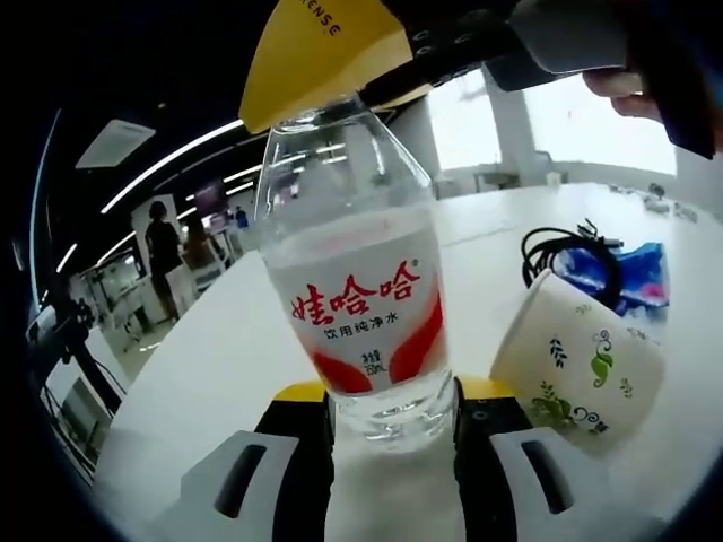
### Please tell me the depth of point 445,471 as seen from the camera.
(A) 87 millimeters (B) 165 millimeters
A

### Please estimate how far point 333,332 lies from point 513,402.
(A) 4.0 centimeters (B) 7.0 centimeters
B

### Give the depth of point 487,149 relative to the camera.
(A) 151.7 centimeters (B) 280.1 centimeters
B

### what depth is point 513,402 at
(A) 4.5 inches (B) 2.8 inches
B

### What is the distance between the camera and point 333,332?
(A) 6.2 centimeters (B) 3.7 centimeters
A

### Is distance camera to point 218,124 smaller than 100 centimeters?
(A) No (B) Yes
A

